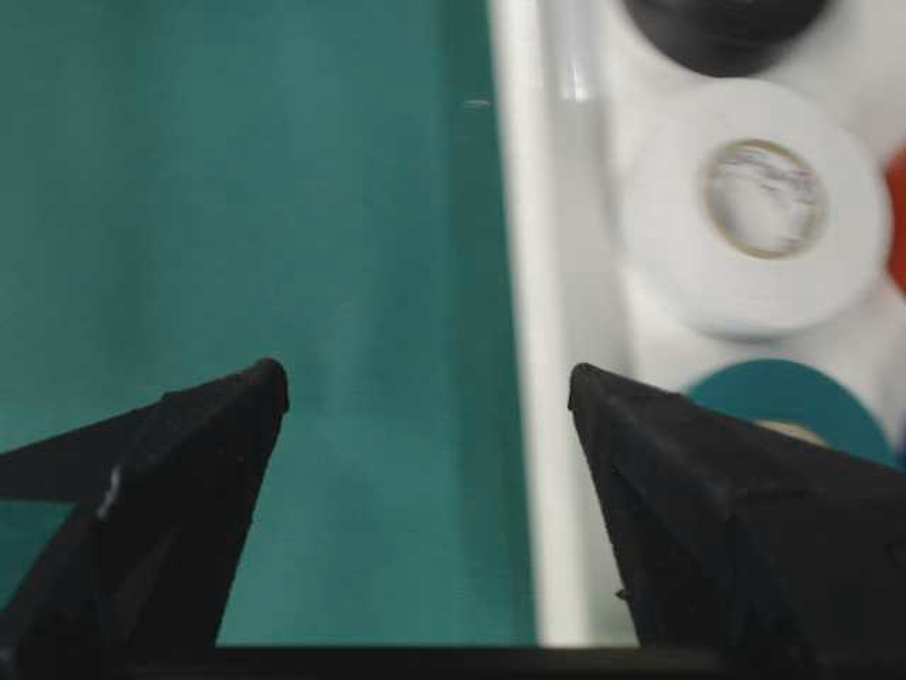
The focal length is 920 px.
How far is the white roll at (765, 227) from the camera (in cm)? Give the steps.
Actual span ≈ 7.5 cm
Endpoints: (650, 132), (856, 301)
Apparent span = sqrt((856 - 650)^2 + (301 - 132)^2) = 266 px
Depth = focal length * actual span / apparent span = 920 * 7.5 / 266 = 25.9 cm
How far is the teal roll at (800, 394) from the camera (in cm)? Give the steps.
Actual span ≈ 1.7 cm
Endpoints: (791, 424), (809, 367)
Apparent span = sqrt((809 - 791)^2 + (424 - 367)^2) = 60 px
Depth = focal length * actual span / apparent span = 920 * 1.7 / 60 = 26.1 cm
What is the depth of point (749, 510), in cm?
9.0
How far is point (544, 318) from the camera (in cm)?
22.5
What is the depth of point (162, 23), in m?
0.275
